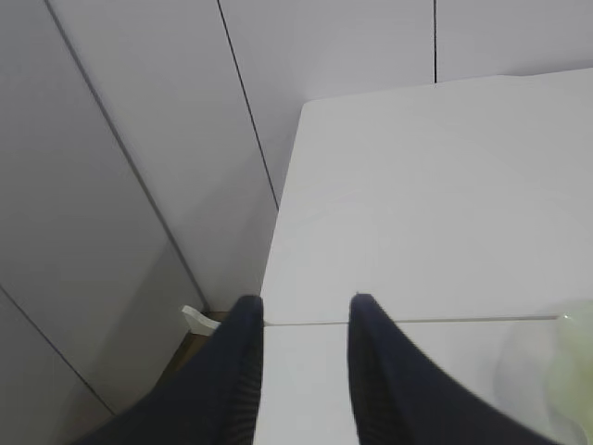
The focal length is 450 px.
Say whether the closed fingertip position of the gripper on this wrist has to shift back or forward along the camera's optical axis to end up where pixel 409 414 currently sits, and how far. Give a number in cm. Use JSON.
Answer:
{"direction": "back", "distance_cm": 5.3}

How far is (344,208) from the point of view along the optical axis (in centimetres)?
68.2

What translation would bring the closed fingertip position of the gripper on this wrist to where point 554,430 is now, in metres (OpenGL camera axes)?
(0.214, -0.156, -0.265)

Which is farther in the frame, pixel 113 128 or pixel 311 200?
pixel 113 128

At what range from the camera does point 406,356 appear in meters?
0.086

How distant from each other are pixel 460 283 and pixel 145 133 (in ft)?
2.706

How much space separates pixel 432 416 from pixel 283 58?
0.941 meters

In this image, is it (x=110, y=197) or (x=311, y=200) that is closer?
(x=311, y=200)

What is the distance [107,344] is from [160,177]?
42.4 cm

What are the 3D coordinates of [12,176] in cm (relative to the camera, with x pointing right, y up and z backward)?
(-52.1, 5.7, -83.9)

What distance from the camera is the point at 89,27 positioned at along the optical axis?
3.044ft

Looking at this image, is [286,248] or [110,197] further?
[110,197]

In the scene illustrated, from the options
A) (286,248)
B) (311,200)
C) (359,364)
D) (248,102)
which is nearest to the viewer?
(359,364)

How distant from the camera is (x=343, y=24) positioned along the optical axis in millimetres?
889

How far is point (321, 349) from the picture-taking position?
1.621 feet

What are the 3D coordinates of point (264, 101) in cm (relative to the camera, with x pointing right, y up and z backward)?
(-7.4, 23.6, -101.1)

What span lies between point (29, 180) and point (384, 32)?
29.09 inches

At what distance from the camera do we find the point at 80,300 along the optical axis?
100.9 cm

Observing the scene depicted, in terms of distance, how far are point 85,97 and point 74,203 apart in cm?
23.0

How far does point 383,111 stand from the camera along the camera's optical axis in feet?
2.957

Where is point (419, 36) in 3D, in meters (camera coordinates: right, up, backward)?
(0.236, 0.333, -0.892)

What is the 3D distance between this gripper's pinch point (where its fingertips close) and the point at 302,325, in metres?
0.418

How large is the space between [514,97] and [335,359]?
0.625 meters

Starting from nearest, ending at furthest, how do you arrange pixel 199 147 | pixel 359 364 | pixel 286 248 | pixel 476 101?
1. pixel 359 364
2. pixel 286 248
3. pixel 476 101
4. pixel 199 147

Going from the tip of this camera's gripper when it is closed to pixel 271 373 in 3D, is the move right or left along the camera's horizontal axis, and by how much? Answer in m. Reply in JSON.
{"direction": "left", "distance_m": 0.031}

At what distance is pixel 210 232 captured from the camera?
1.289 meters

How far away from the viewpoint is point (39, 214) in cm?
89.9
